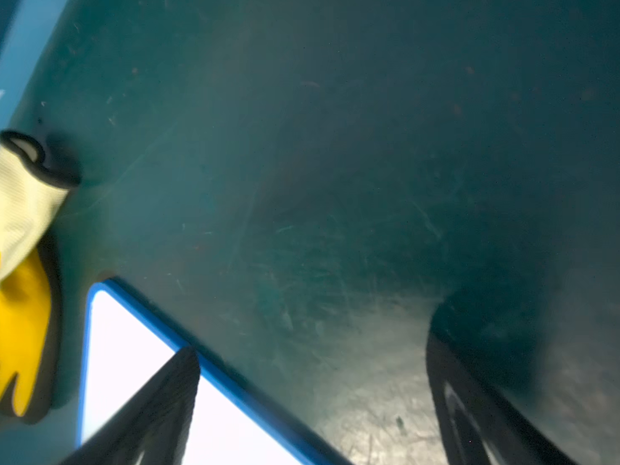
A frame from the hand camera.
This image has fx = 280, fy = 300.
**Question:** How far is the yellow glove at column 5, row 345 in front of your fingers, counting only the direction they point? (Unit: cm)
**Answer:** 8.1 centimetres

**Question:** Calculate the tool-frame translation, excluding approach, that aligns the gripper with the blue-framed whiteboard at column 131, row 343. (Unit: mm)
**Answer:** left: 112 millimetres and down: 65 millimetres

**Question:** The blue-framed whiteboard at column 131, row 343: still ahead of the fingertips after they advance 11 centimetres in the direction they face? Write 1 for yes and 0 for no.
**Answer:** 0

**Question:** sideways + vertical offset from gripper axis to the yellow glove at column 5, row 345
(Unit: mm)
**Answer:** left: 226 millimetres and down: 94 millimetres

